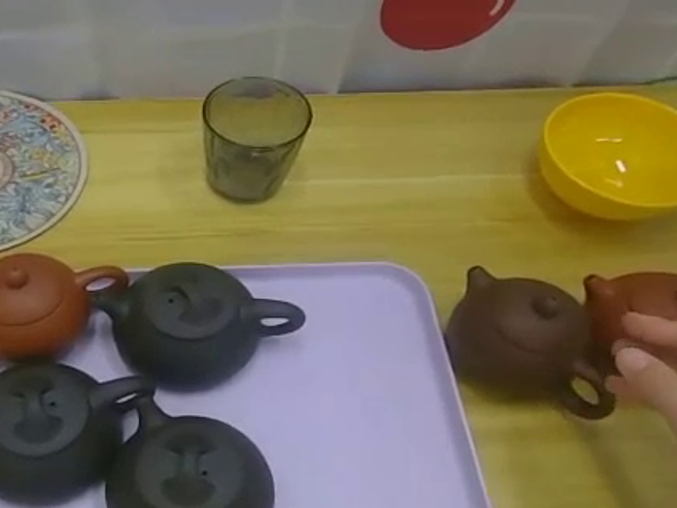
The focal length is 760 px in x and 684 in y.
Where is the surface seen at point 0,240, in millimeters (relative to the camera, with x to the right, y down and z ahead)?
(-236, -13, 505)

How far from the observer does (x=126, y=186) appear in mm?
556

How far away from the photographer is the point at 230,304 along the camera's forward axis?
44.7cm

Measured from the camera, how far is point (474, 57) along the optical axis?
66.1 centimetres

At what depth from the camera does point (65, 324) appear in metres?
0.433

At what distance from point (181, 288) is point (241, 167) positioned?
14.2 centimetres

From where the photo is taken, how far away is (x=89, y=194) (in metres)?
0.547

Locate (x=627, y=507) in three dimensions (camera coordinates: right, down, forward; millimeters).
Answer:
(160, 161, 478)

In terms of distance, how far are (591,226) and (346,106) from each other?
0.209 metres

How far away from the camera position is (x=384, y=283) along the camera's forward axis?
531mm

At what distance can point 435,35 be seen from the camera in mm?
635

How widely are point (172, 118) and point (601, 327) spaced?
13.77 inches

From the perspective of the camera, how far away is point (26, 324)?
415mm

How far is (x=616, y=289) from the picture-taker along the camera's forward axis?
504mm

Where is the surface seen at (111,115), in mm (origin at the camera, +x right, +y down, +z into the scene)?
(-180, -125, 599)
